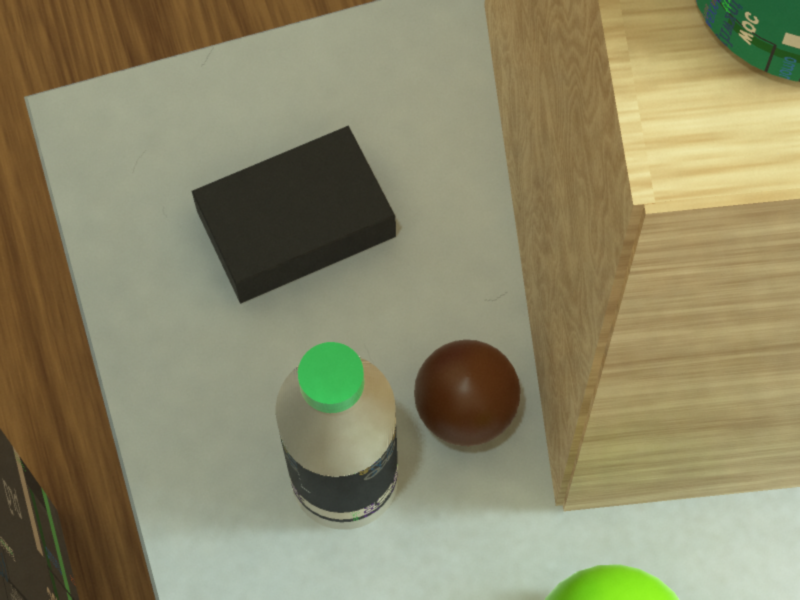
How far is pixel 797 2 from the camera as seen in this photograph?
0.57m

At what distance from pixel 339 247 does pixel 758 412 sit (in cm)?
27.2

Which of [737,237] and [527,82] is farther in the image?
[527,82]

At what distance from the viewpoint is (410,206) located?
1016 mm

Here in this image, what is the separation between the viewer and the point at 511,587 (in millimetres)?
930

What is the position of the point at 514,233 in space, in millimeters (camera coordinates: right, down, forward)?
(65, -38, 1008)

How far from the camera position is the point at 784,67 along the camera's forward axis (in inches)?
23.95

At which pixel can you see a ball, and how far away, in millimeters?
(467, 392), 913 millimeters

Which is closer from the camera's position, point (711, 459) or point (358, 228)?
point (711, 459)

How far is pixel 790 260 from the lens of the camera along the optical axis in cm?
65.3

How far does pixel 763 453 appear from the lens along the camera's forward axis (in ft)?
2.90

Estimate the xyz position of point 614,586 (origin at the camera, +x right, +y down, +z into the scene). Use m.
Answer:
(0.104, 0.139, 0.859)

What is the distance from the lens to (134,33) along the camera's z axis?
1.98 m

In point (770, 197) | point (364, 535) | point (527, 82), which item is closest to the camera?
point (770, 197)

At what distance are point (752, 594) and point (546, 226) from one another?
232mm

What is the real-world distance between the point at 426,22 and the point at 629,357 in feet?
1.28

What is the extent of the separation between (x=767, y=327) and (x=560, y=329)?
0.15 metres

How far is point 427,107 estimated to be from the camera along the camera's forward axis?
3.413 ft
